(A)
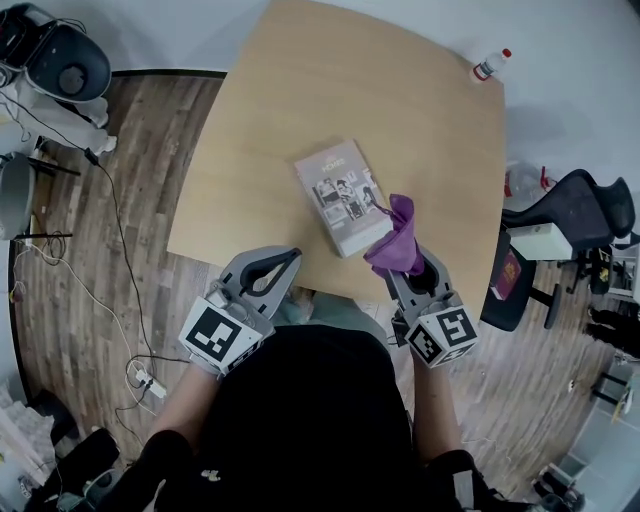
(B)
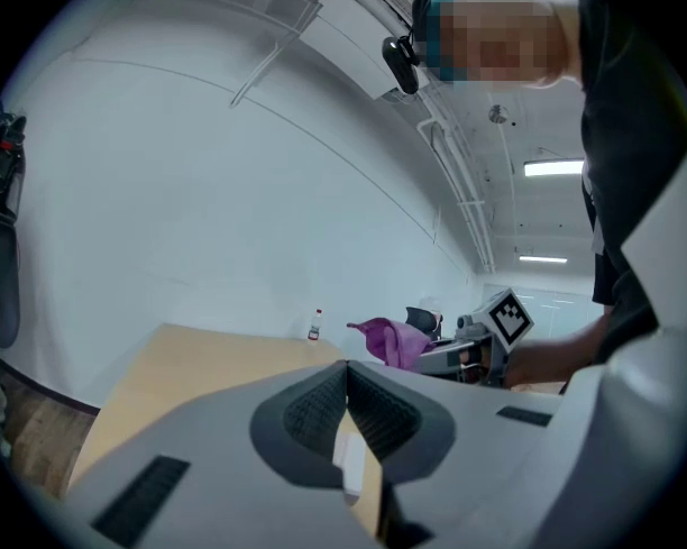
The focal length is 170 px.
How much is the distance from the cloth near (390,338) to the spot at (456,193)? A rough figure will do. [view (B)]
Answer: 2.5 m
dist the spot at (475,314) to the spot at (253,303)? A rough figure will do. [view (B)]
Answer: 1.0 m
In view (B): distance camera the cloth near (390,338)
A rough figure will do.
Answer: 0.2 m
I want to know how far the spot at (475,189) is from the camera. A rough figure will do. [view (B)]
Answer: 1.7 m
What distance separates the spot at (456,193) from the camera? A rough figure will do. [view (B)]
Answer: 1.9 m
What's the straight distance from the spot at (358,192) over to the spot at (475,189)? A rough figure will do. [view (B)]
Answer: 1.6 m
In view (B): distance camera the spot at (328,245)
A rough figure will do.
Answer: 1.2 m
